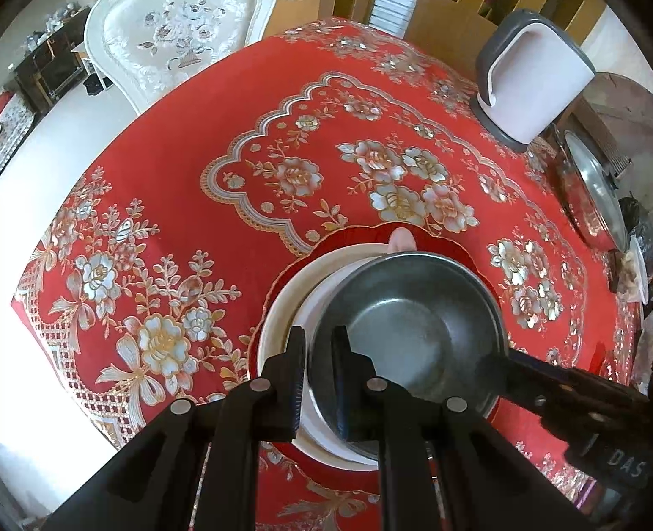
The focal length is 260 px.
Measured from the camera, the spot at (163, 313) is 18.7 centimetres away.
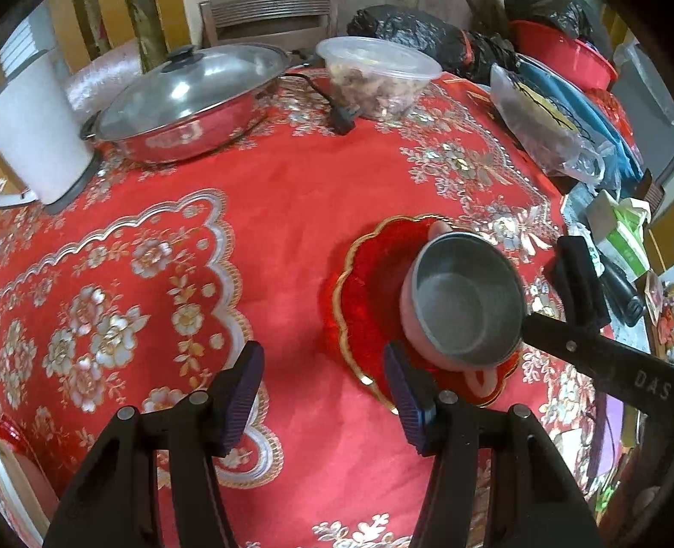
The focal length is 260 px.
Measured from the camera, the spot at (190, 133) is 20.8 centimetres away.
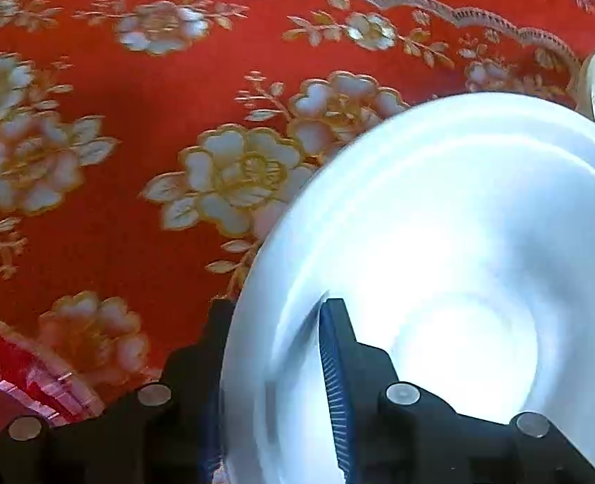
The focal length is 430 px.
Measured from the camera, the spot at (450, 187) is 11.6 centimetres away.
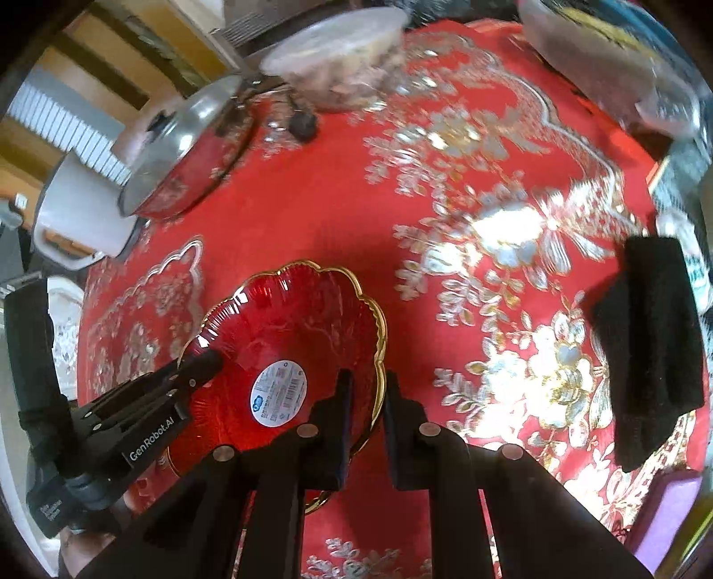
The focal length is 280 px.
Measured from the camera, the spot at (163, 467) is 22.6 centimetres away.
